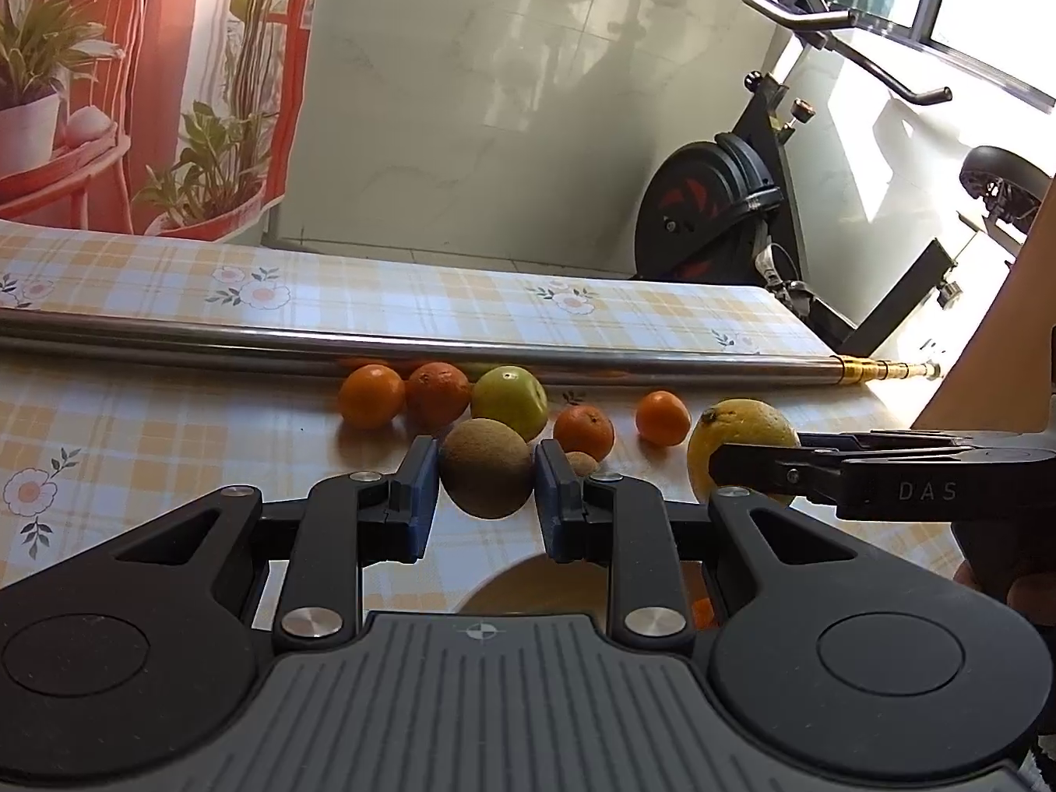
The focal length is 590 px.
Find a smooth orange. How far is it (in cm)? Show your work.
Location: (370, 396)
Edge pixels: (346, 421), (395, 372)
Size in pixels = sqrt((395 - 346)**2 + (421 - 372)**2) = 69 px
True size ~ 4.0 cm
Depth = focal length * true size / size in pixels = 590 * 4.0 / 69 = 34.2 cm
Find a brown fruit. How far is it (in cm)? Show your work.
Location: (487, 459)
Edge pixels: (486, 419), (486, 518)
Size in pixels = 518 - 419 = 99 px
True size ~ 2.6 cm
Depth = focal length * true size / size in pixels = 590 * 2.6 / 99 = 15.5 cm
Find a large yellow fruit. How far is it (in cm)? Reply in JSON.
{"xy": [737, 420], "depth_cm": 22.5}
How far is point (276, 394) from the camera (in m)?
0.33
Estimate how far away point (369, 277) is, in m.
0.47
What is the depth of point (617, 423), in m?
0.39
